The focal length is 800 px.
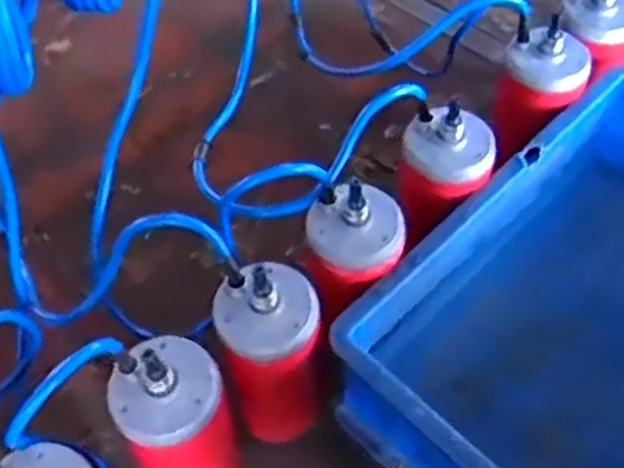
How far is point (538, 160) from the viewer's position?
68.2 centimetres

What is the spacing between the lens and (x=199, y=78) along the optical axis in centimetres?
89.9

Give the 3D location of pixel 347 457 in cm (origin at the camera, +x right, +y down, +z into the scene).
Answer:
(2.9, 18.2, 68.1)

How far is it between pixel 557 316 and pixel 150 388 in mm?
360

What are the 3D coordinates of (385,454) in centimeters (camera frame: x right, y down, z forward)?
(6.0, 18.0, 68.5)

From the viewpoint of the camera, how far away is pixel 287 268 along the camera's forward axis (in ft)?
1.96

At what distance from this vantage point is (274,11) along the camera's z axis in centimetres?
98.2

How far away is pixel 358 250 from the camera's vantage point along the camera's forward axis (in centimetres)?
61.0

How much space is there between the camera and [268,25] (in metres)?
0.97

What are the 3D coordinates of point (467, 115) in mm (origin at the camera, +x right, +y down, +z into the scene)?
(129, -100, 668)

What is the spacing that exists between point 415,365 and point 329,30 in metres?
0.46

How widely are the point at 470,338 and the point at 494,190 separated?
5.00 inches

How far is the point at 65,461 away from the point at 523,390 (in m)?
0.38

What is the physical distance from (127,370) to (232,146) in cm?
36.8

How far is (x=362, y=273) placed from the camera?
1.999 ft

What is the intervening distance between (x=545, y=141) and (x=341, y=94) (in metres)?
0.29

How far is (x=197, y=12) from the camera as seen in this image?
93.0 cm

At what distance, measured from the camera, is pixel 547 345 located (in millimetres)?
699
